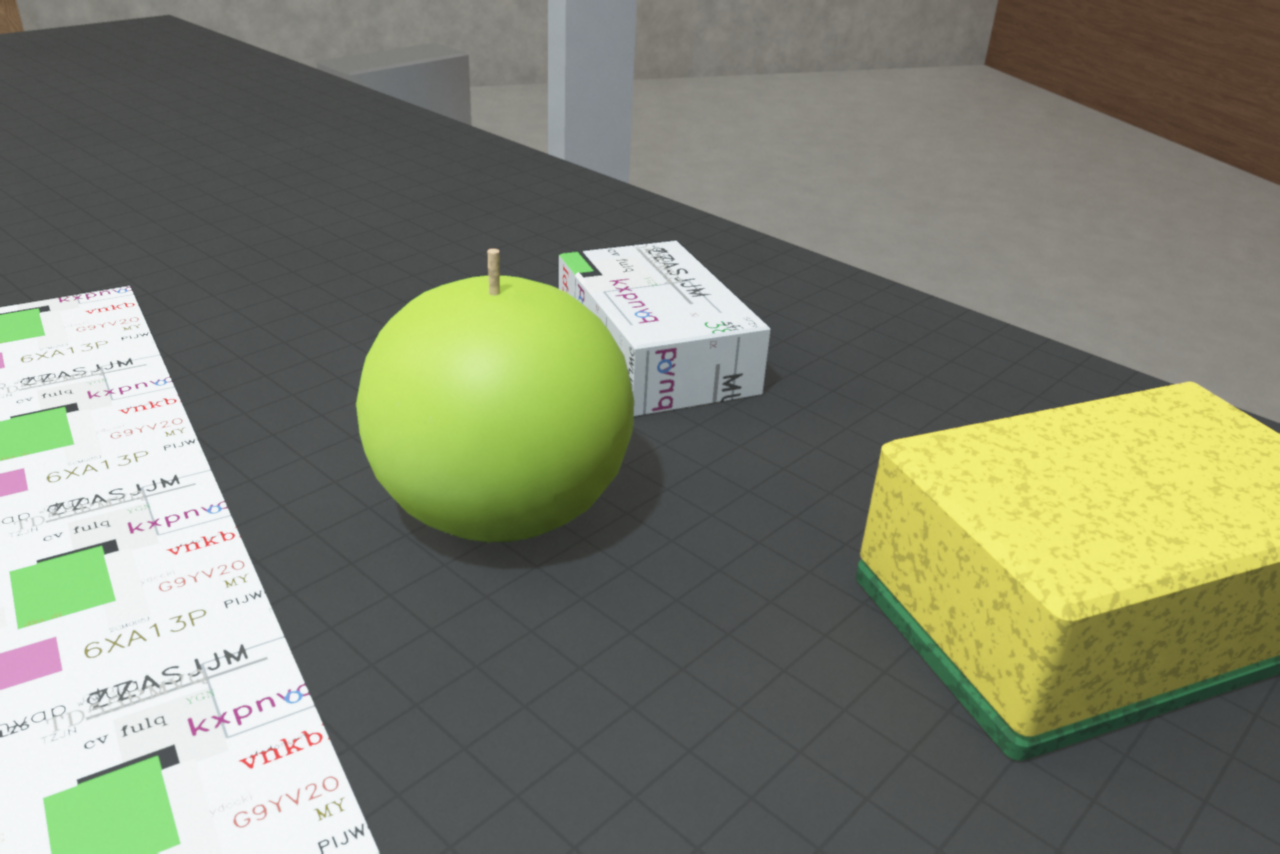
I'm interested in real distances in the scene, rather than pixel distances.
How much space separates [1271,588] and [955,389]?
0.440 ft

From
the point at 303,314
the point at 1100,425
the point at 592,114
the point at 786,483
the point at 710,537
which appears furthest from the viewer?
the point at 592,114

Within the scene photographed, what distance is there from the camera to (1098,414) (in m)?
0.242

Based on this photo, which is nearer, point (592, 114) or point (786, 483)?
point (786, 483)

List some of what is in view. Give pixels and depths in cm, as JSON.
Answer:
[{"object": "box", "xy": [670, 324], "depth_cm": 30.6}]

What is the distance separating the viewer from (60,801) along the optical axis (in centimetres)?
18.7

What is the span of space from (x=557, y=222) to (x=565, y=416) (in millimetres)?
227

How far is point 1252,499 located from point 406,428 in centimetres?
17.7

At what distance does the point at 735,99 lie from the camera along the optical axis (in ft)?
11.614

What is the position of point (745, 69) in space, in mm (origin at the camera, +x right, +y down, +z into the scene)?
(386, -1308, 3822)

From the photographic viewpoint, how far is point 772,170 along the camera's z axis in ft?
9.593

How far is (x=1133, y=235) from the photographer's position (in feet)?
8.613

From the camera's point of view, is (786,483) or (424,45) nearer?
(786,483)

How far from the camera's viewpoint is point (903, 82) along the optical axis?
12.628 ft

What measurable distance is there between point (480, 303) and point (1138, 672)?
154mm

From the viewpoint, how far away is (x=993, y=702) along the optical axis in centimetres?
20.6

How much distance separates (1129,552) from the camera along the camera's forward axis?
0.652 ft

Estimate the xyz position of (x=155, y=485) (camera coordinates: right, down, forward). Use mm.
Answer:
(-124, 15, 268)
